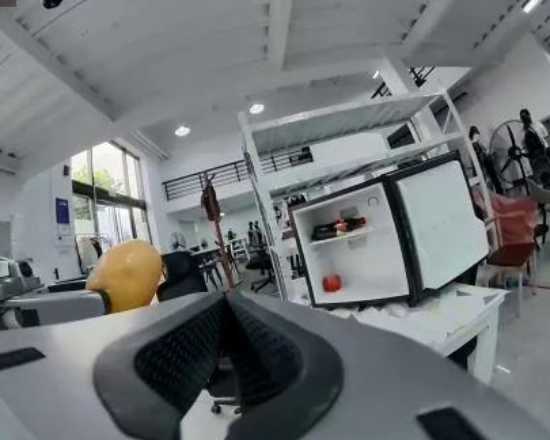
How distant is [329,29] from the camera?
5.300 ft

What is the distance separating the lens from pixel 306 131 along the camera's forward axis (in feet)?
5.235

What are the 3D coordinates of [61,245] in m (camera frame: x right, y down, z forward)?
(-3.315, 0.553, 2.199)

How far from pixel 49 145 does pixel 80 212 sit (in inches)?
77.34

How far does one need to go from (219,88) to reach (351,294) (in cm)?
208.0

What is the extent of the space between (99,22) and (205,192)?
1.548 m

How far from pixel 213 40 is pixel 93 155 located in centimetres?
427.3

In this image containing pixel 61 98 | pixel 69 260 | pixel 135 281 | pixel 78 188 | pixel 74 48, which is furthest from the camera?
pixel 78 188

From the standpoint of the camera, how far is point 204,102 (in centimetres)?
182.4

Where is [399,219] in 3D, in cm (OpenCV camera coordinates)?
(42.0, 0.7, 67.3)

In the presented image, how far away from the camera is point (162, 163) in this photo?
6199 millimetres

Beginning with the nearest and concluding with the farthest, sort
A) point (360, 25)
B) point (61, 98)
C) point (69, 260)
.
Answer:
point (61, 98)
point (360, 25)
point (69, 260)

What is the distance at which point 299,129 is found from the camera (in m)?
1.522

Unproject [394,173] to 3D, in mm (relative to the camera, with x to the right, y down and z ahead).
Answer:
(414, -147, 673)

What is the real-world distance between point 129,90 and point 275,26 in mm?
1561

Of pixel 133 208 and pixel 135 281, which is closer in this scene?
pixel 135 281

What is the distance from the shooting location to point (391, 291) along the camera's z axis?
791 millimetres

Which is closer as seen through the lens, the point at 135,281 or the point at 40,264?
the point at 135,281

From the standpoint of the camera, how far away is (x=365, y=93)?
17.166ft

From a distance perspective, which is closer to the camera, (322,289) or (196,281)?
(322,289)

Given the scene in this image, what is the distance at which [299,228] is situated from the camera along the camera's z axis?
0.912 metres

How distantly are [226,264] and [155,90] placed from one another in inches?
75.14

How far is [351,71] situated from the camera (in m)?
2.070
